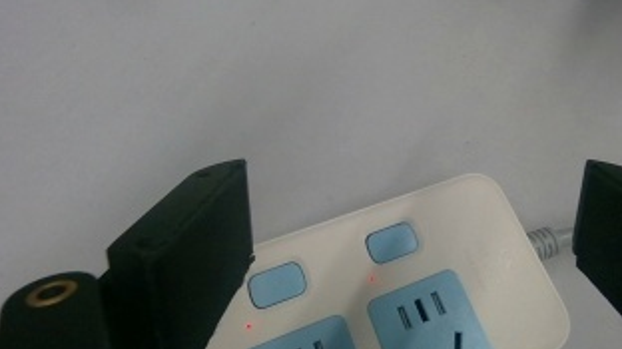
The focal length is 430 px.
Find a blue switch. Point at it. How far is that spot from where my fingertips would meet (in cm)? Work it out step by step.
Where the fingertips would meet: at (411, 184), depth ≈ 11.4 cm
Blue switch: at (391, 242), depth ≈ 15.8 cm
Forward = object depth - fingertip depth = 15.8 - 11.4 = 4.4 cm
Right of the fingertips ≈ -0.4 cm
Down from the fingertips ≈ 2.4 cm
Total distance = sqrt(forward^2 + right^2 + down^2) = sqrt(4.4^2 + (-0.4)^2 + 2.4^2) = 5.0 cm
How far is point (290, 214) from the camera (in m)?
0.187
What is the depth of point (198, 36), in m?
0.220
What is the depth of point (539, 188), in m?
0.210
